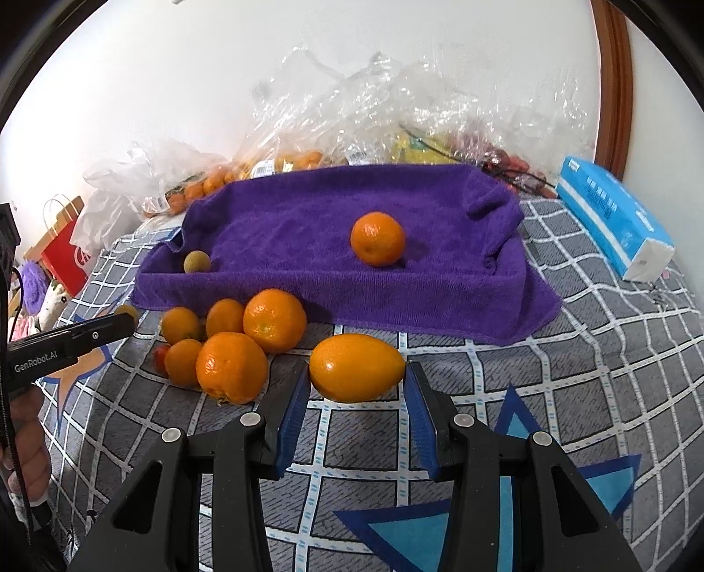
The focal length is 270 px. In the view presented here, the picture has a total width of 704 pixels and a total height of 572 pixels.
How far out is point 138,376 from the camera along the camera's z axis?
162 millimetres

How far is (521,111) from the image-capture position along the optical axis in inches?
12.74

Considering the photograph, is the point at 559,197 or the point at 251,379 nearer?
the point at 251,379

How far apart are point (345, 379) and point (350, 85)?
1.402 feet

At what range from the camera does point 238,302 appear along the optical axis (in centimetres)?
17.9

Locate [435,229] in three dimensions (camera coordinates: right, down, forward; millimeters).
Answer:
(74, -66, 242)

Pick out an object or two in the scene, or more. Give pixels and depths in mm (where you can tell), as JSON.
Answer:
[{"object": "oval orange-yellow citrus", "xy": [357, 368], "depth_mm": 107}, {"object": "blue tissue pack", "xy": [616, 225]}, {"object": "small fruit", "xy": [197, 262], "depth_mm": 227}, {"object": "red paper bag", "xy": [66, 251]}]

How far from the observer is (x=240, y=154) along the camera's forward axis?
396 mm

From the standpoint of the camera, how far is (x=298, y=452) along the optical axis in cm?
12.3

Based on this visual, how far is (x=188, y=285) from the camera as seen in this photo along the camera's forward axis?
0.187m

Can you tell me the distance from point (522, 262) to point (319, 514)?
18.7 cm

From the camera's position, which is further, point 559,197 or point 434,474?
point 559,197

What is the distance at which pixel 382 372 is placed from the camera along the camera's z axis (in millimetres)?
108

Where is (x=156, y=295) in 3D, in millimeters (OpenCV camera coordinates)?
(-189, -4, 205)

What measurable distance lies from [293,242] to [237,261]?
0.059 meters

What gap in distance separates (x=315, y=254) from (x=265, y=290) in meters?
0.079

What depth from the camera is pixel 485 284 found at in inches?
5.66

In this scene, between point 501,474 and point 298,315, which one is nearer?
point 501,474
